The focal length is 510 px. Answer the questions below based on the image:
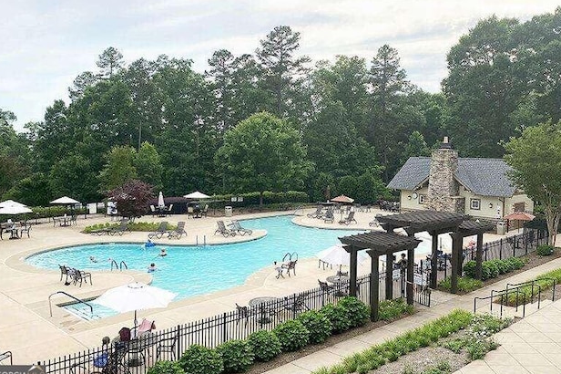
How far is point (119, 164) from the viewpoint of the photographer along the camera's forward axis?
140 ft

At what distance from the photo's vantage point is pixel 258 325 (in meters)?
14.6

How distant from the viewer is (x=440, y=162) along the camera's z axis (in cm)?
3998

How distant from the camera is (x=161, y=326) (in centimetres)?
1484

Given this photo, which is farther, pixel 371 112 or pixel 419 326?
pixel 371 112

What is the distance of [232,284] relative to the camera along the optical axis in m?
21.9

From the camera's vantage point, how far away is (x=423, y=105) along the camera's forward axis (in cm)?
6987

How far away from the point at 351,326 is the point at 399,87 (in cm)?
5328

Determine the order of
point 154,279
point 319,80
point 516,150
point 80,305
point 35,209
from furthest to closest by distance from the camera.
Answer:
point 319,80, point 35,209, point 516,150, point 154,279, point 80,305

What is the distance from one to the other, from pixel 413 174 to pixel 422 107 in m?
27.6

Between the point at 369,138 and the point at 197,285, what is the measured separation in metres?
46.3

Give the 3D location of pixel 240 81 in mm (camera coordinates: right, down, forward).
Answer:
(-4749, -12613, 61225)

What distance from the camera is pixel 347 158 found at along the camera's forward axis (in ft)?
186

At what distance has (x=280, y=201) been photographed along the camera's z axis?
5037 cm

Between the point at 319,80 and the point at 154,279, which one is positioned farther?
the point at 319,80

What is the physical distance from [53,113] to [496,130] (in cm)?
4840

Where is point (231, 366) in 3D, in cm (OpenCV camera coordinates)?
(-112, 411, 1168)

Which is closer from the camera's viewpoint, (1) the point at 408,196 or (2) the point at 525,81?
(1) the point at 408,196

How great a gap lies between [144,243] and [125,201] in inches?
193

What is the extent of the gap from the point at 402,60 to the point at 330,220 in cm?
3385

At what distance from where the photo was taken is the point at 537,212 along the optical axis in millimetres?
35991

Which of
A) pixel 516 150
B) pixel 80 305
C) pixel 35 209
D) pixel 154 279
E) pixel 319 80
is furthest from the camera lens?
pixel 319 80

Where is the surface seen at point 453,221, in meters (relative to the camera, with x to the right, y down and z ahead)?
(6.35, 1.25, 18.67)
